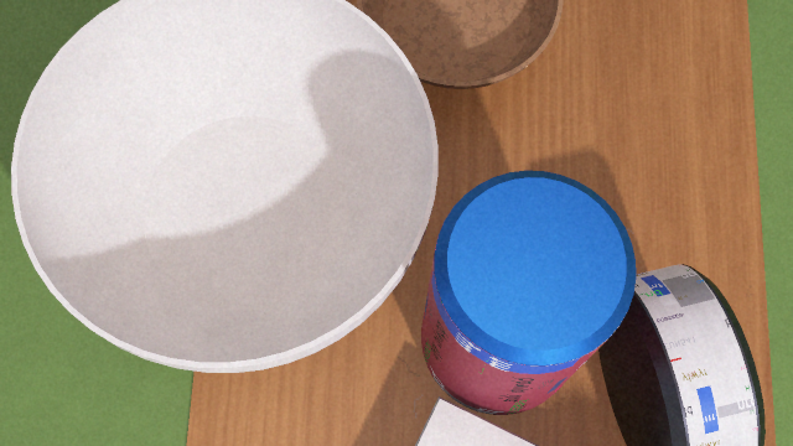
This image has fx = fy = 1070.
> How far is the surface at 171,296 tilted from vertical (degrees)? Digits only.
51
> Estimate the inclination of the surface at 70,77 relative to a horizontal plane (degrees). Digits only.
82
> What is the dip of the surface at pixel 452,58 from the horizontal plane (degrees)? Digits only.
0
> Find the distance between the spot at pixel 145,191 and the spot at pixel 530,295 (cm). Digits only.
21
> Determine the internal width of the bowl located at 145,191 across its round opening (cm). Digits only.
16
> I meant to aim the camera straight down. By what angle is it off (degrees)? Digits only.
18
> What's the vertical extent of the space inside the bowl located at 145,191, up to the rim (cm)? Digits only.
6
